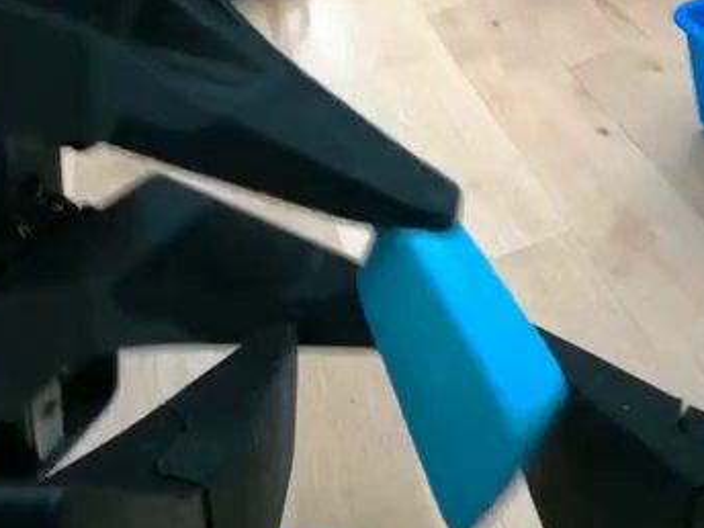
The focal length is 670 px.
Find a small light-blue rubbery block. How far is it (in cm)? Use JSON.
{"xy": [479, 385], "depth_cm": 7.3}
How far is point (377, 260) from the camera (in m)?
0.097
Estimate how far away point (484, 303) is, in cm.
8.1
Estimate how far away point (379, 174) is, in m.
0.095
